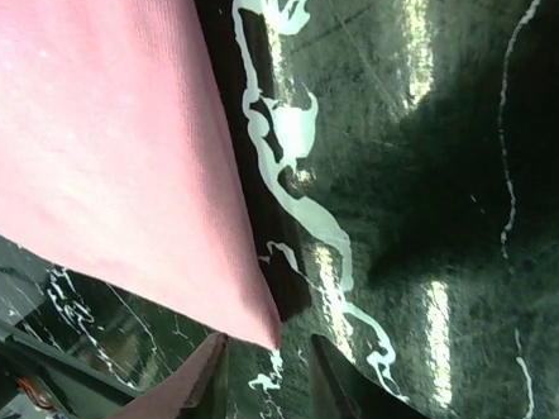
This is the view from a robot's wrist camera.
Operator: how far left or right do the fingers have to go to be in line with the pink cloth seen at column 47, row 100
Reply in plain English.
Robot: To line the gripper up with the pink cloth seen at column 47, row 100, it needs to move 6.4 centimeters left.
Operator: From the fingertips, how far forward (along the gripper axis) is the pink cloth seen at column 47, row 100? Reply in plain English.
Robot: To be level with the pink cloth seen at column 47, row 100, the gripper must still advance 5.1 centimeters.
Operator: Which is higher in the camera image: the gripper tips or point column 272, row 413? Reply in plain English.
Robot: The gripper tips are higher in the camera image.
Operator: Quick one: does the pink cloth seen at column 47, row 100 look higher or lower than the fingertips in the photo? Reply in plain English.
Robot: In the photo, the pink cloth seen at column 47, row 100 appears higher than the fingertips.
